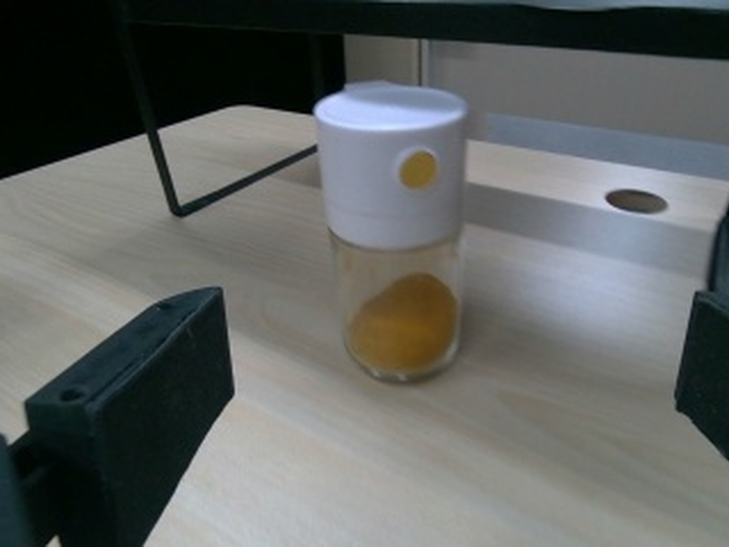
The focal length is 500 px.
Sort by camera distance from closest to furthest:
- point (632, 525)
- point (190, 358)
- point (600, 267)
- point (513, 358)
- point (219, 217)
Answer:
point (190, 358) < point (632, 525) < point (513, 358) < point (600, 267) < point (219, 217)

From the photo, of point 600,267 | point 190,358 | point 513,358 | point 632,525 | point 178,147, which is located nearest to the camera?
point 190,358

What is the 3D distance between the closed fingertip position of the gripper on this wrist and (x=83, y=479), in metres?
0.074

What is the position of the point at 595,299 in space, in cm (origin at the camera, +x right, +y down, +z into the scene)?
(14.6, 1.7, 30.1)

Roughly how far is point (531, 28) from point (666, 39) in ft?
0.150

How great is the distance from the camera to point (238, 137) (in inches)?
23.79

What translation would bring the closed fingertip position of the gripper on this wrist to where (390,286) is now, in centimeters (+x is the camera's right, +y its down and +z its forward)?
(-0.6, -0.1, 11.4)

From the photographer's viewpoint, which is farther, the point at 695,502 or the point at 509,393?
the point at 509,393

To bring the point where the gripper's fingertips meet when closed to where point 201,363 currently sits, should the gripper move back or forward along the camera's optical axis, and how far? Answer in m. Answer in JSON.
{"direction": "back", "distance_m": 0.029}

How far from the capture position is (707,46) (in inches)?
5.85

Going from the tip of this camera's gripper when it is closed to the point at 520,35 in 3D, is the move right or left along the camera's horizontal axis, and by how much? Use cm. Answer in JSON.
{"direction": "right", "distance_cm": 4.0}

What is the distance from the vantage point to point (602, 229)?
1.239 ft

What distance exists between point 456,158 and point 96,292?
0.847 ft

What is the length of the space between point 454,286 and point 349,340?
6.1 cm

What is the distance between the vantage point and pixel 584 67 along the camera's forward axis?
53.91 inches

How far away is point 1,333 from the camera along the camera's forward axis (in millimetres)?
307

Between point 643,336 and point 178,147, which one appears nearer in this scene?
point 643,336

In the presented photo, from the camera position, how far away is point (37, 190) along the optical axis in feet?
1.623

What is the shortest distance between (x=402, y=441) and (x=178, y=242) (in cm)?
25.1

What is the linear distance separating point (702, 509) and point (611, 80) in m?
1.431

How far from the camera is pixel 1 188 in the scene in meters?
0.501

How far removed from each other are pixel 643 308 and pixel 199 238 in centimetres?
32.1

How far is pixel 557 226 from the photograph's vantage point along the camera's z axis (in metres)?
0.383

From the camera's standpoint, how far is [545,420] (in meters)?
0.225

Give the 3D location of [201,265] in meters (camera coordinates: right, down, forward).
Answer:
(-0.114, -0.006, 0.361)

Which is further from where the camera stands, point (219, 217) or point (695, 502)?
point (219, 217)

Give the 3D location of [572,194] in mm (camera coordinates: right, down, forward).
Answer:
(189, -71, 434)
